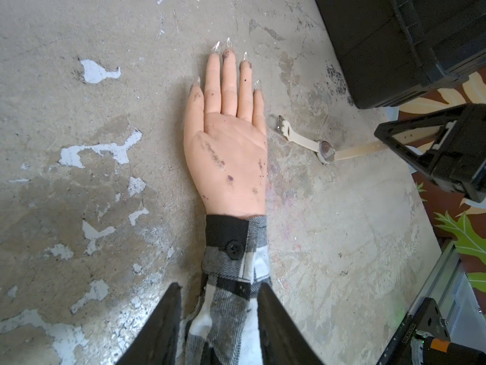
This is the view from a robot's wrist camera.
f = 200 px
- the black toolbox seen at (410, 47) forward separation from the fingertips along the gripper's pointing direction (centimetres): 28
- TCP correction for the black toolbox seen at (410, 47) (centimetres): right by 27, then up by 11
